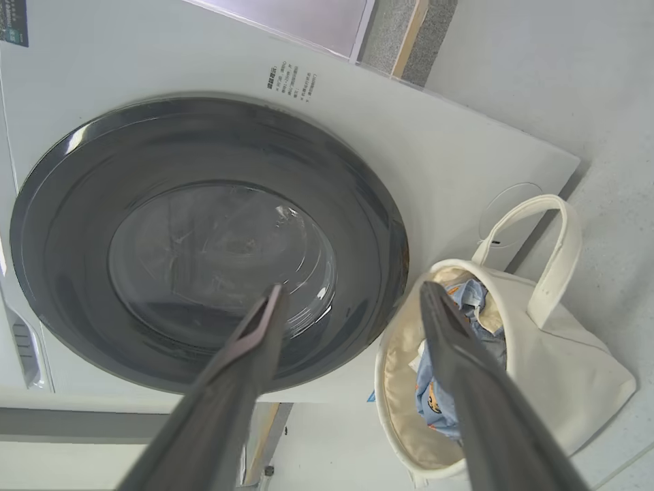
The spot at pixel x=274, y=251: more than 100 centimetres from the lens or not? (Y/N)
N
From this vantage point, how far off is the spot at pixel x=161, y=372?
51.5 centimetres
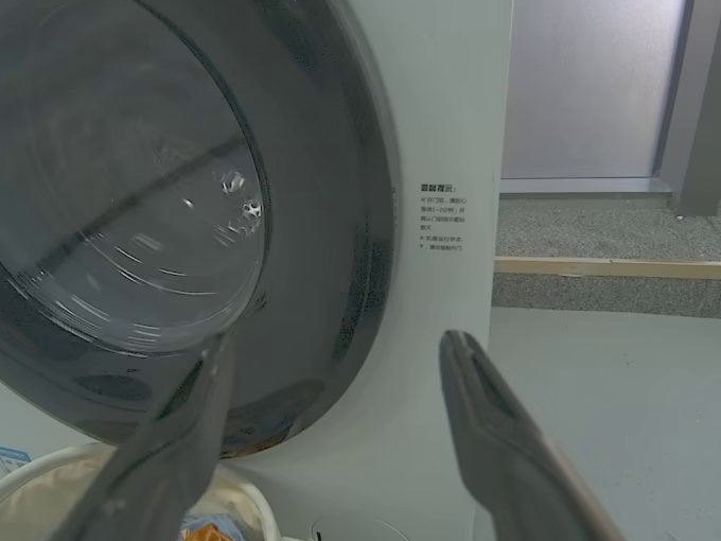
The spot at pixel x=14, y=149: more than 70 centimetres from the lens or not? (Y/N)
N
From this vantage point, how far off is the spot at pixel x=294, y=352?
36.3 centimetres
